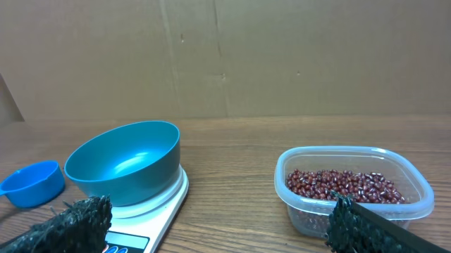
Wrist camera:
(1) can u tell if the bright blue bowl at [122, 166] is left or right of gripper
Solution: Left
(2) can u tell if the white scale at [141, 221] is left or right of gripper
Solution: Left
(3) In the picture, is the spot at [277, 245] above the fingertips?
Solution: No
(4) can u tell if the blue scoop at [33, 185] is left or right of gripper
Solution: Left
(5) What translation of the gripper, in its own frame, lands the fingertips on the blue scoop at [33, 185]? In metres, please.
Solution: 0.321 m left / 0.180 m down / 0.230 m forward
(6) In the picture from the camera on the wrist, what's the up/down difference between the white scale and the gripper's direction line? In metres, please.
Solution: 0.177 m down
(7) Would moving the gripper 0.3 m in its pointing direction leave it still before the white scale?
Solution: No
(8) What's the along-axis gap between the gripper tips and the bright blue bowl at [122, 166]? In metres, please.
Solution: 0.266 m
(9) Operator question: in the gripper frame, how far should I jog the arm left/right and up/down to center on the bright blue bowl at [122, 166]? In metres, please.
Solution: 0.181 m left / 0.164 m down
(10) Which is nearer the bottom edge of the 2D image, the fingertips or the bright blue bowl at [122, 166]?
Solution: The fingertips
